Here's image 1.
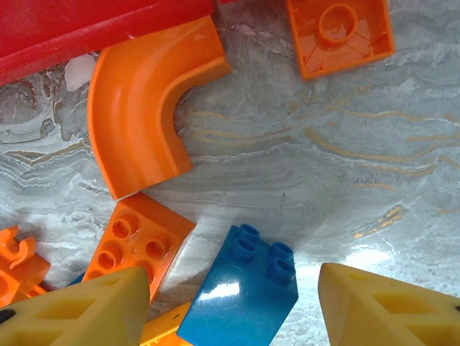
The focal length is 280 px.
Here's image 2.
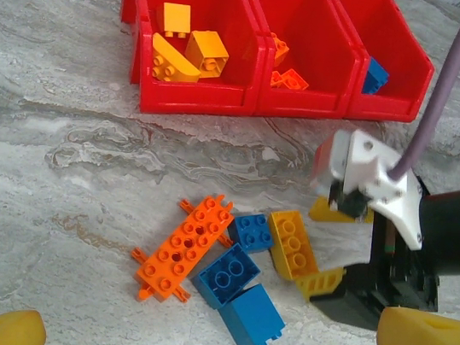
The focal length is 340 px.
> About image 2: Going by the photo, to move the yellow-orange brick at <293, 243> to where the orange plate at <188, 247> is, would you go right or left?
Left.
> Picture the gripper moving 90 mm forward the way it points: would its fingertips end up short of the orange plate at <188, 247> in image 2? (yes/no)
Yes.
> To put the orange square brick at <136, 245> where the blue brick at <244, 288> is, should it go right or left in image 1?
Right.
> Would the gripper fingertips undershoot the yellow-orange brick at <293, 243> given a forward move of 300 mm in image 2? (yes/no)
No.
